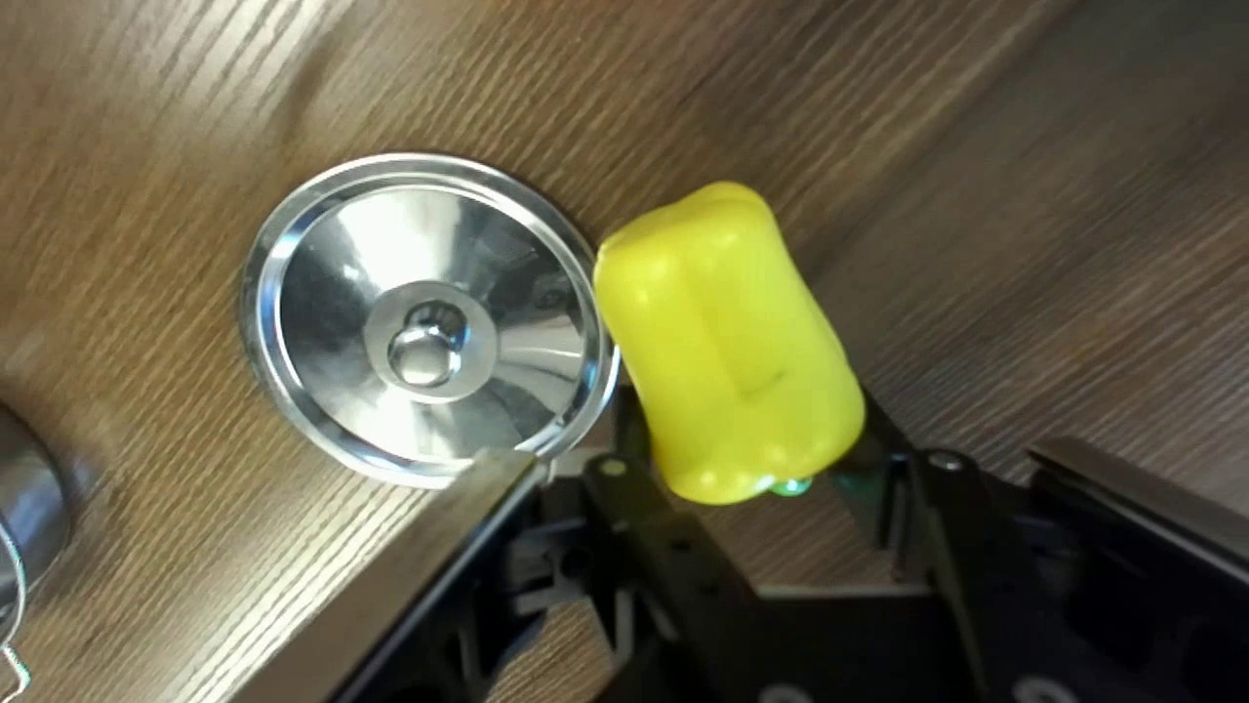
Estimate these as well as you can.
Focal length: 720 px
- Could you tell me how long the yellow bell pepper near [727, 341] is in the real world in millimeters? Number only.
= 67
- Looking at the picture, what's the actual width of the yellow bell pepper near [727, 341] in millimeters? Number only.
= 43
- What distance is the yellow bell pepper near [727, 341] from the camera at in millimeters? Number only.
= 146
